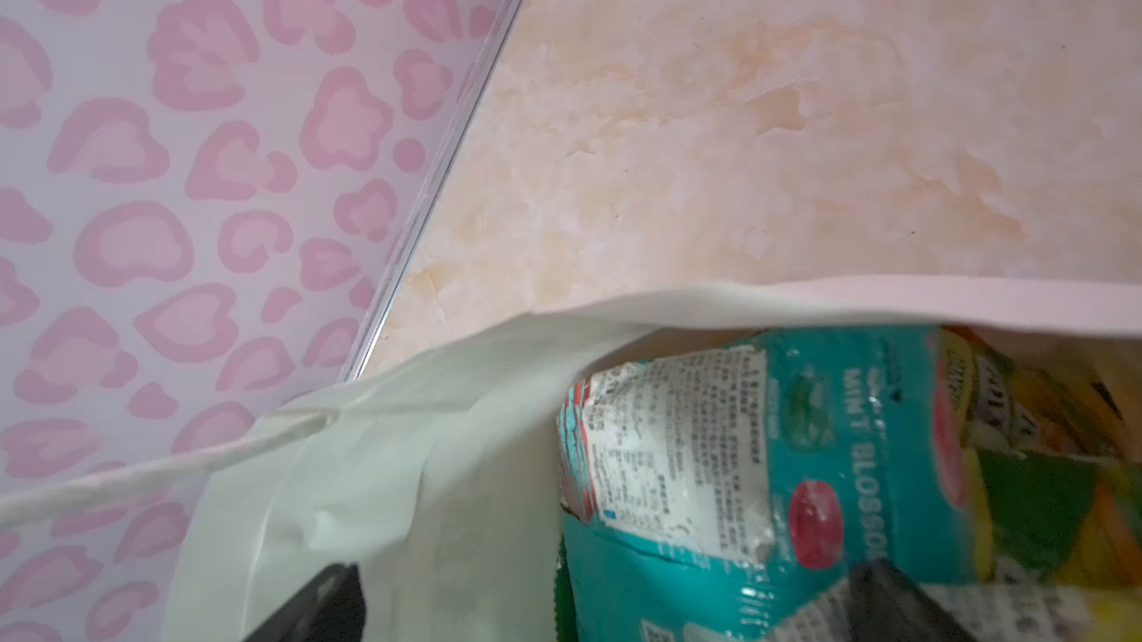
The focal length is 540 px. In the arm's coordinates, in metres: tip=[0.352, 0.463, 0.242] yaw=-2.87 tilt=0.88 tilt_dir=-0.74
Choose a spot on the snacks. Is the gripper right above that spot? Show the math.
Snacks: pixel (712, 471)
Spot straight below the gripper: (692, 549)
Error right in the image ~ 0.007 m
Error up in the image ~ 0.017 m
Image right, in the arm's axes = (cos(yaw), sin(yaw)) = (cos(-2.87), sin(-2.87)) = (-0.963, -0.268)
Image up, in the arm's axes = (-sin(yaw), cos(yaw)) = (0.268, -0.963)
Move = error right * image right + error up * image up = 0.007 * (-0.963, -0.268) + 0.017 * (0.268, -0.963) = (-0.002, -0.018) m
New position = tip + move = (0.352, 0.463) + (-0.002, -0.018) = (0.350, 0.445) m
Length of the move = sqrt((-0.002)**2 + (-0.018)**2) = 0.018 m
Lined up (within 0.02 m)? 0.018 < 0.02, so yes
